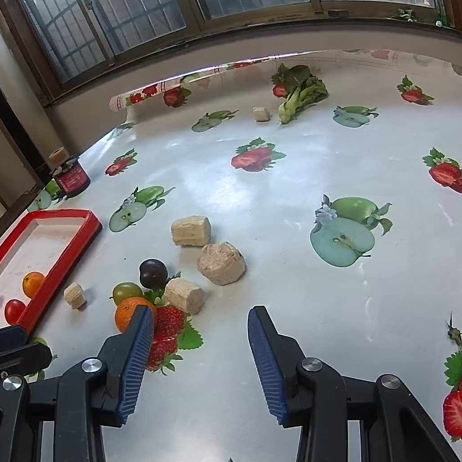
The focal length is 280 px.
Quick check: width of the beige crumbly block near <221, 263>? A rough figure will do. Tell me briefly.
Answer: Edge to edge, the beige crumbly block near <221, 263> spans 39 mm.
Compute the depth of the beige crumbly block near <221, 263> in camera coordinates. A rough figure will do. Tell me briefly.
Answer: In this image, the depth of the beige crumbly block near <221, 263> is roughly 220 mm.
